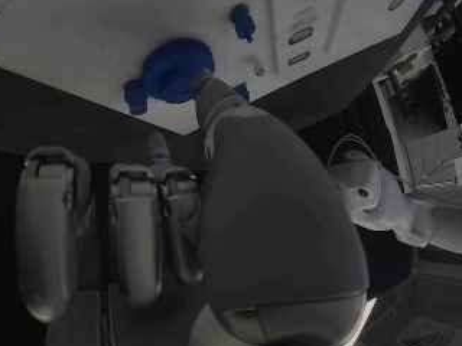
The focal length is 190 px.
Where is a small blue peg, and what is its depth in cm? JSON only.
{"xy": [241, 20], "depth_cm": 11.9}
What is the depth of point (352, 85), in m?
0.377
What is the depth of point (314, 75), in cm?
26.8
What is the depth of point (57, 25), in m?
0.082
